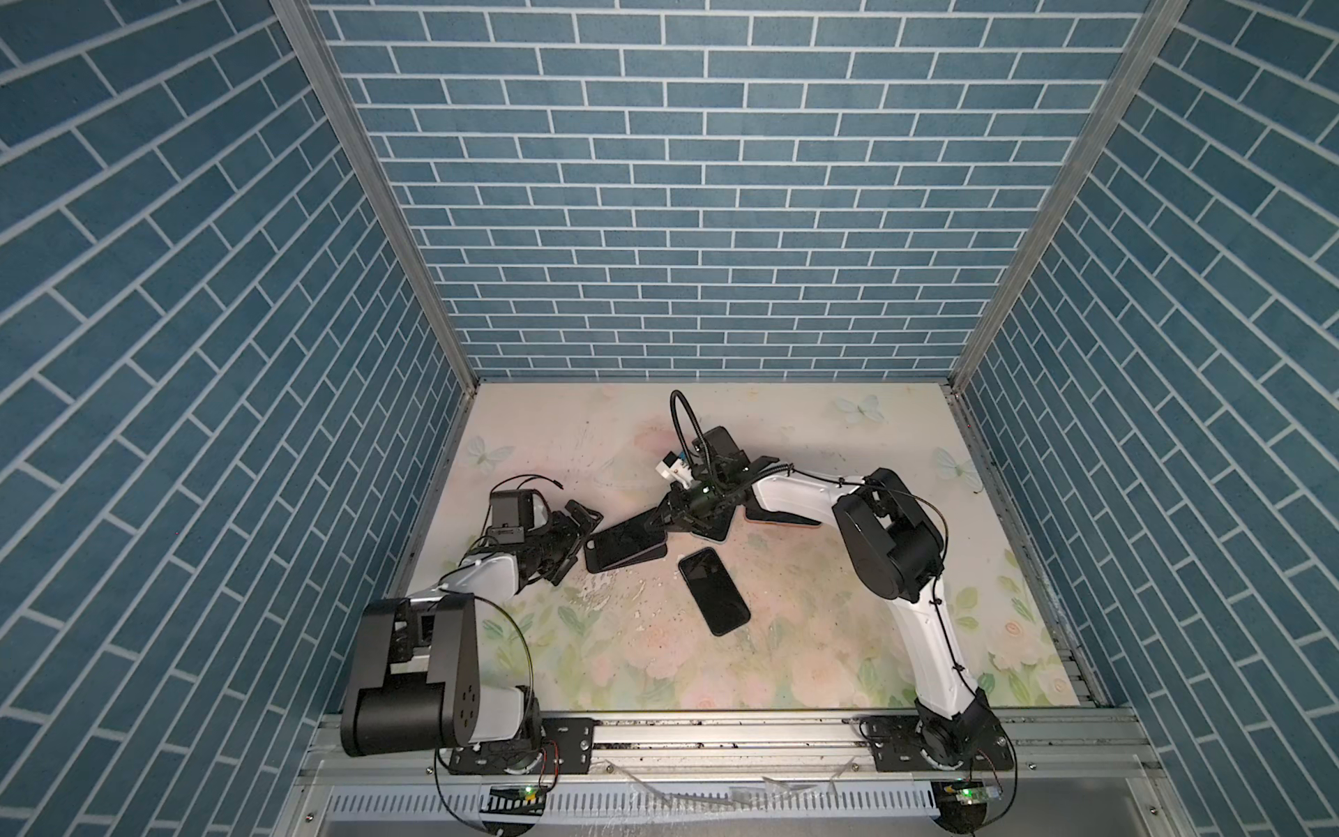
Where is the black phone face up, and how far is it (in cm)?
(717, 598), 89.2 cm
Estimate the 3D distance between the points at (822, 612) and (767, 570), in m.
0.117
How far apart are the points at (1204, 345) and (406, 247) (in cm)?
126.8
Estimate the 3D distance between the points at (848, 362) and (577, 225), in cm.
68.8
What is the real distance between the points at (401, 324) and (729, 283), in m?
0.651
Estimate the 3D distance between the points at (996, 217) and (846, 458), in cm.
53.6
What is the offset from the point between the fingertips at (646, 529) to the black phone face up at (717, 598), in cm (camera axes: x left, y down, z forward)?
-12.6, 11.5, -2.9
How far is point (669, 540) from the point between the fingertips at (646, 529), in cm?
7.2
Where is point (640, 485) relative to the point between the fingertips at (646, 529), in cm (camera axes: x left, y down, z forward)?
2.3, -6.4, 12.6
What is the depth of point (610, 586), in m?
0.914
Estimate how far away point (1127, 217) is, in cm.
79.2
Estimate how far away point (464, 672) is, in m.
0.450
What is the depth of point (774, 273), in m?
1.048
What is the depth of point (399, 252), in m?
0.976
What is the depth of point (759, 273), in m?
1.046
